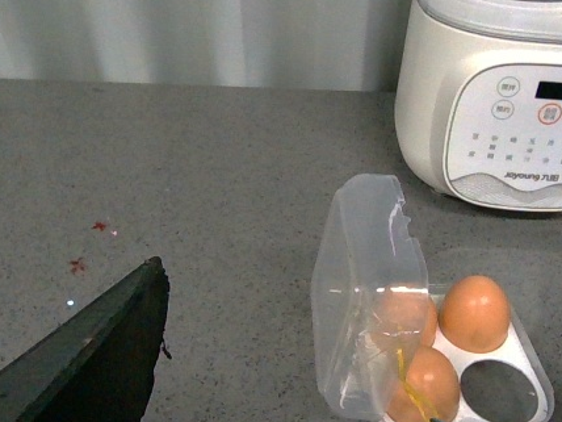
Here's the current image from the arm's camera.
If this photo were printed as a transparency, would the top egg at (475,304) appear on the left or right when viewed face-up? -> right
Say the top egg at (475,304) is blown leftward. Does it drift toward the middle or the edge of the image? -> the middle
